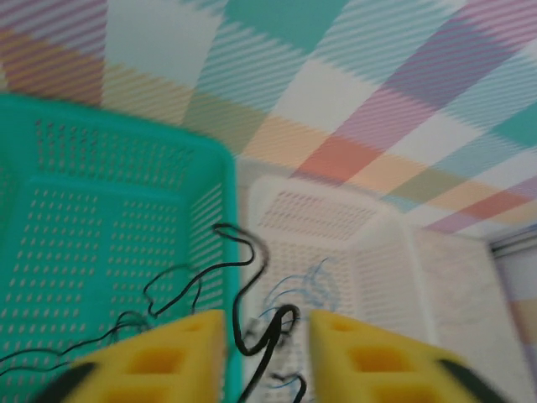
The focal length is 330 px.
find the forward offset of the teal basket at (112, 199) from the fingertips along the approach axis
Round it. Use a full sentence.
The along-axis distance from the fingertips to the teal basket at (112, 199) works out to 0.31 meters.

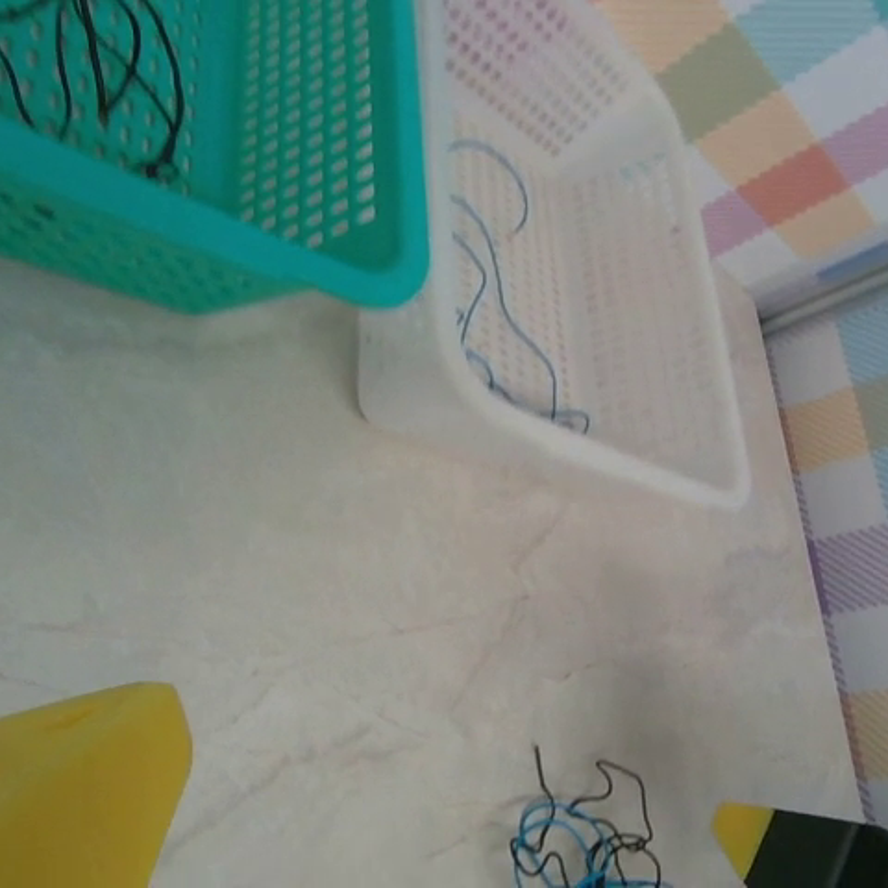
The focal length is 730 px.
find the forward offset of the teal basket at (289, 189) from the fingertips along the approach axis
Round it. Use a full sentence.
The along-axis distance from the fingertips to the teal basket at (289, 189) works out to 0.26 meters.

